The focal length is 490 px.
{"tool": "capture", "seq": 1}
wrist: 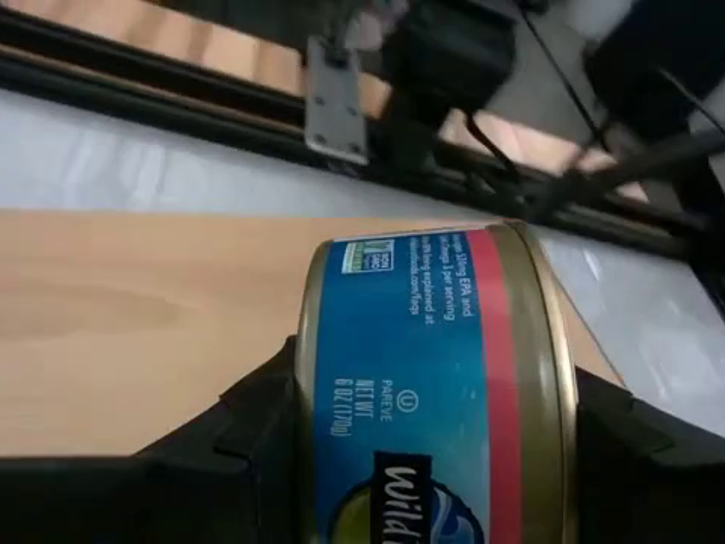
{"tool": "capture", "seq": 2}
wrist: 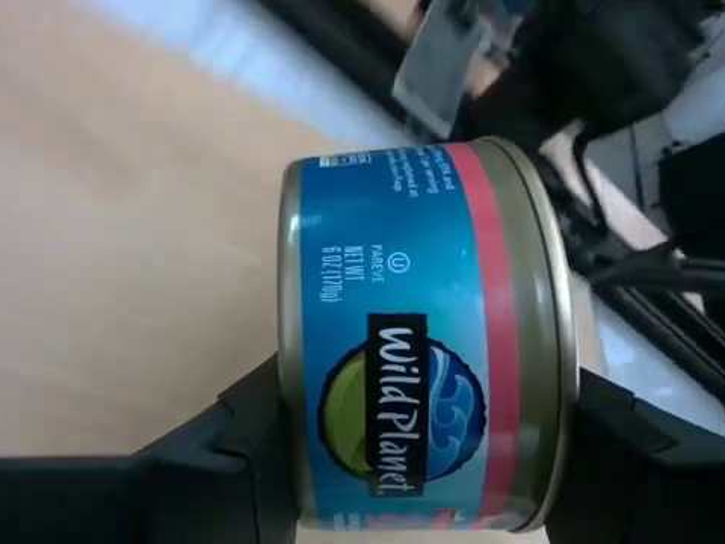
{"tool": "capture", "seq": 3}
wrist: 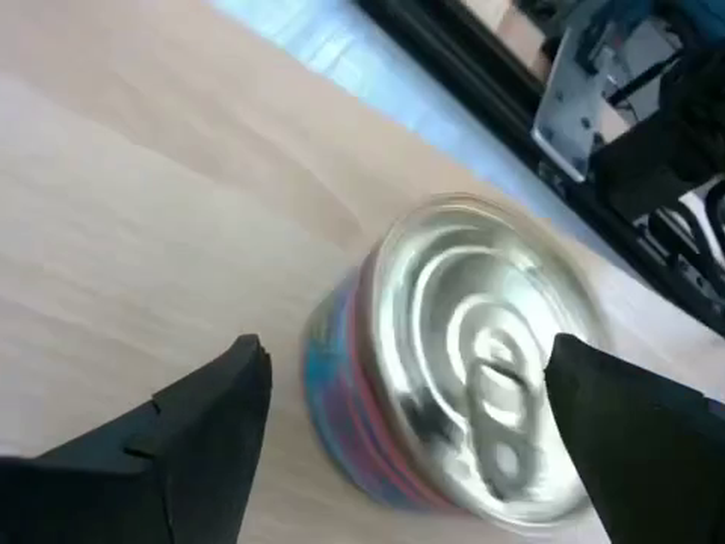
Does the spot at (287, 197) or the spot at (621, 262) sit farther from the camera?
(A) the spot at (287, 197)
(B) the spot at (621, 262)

B

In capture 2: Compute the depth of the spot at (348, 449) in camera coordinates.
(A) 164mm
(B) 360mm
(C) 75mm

C

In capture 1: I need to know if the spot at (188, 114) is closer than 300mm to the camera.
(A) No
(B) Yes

A

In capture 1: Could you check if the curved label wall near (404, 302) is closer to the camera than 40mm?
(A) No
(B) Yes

A

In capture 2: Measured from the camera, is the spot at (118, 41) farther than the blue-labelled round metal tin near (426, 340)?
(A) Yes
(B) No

A

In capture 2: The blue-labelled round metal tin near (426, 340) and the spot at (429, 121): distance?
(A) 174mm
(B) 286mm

B

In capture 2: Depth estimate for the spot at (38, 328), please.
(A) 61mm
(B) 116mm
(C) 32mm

B

